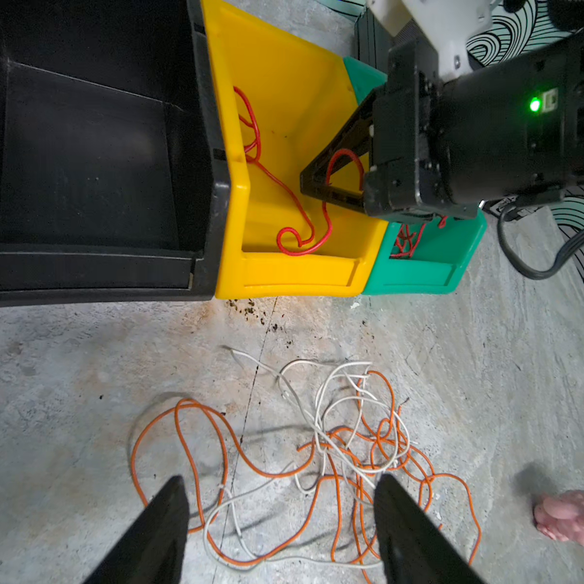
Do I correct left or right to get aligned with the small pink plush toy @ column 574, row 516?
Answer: right
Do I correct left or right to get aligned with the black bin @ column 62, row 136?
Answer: left
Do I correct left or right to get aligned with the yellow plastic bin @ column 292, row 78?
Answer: right
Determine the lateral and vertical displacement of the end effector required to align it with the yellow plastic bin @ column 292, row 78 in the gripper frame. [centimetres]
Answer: right by 1.4 cm and up by 12.0 cm
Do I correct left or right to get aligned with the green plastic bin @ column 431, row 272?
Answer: right
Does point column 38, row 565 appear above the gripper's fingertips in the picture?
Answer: no
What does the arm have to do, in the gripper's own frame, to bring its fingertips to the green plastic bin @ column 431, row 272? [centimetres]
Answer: right by 13.9 cm, down by 2.4 cm and forward by 21.0 cm
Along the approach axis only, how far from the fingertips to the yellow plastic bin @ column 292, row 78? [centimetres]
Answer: 25.5 cm
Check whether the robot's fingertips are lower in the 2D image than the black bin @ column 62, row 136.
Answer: yes
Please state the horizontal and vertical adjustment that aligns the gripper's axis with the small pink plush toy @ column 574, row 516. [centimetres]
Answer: right by 24.7 cm and down by 18.4 cm
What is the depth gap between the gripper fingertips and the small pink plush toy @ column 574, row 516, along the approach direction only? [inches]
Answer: 4.1 in
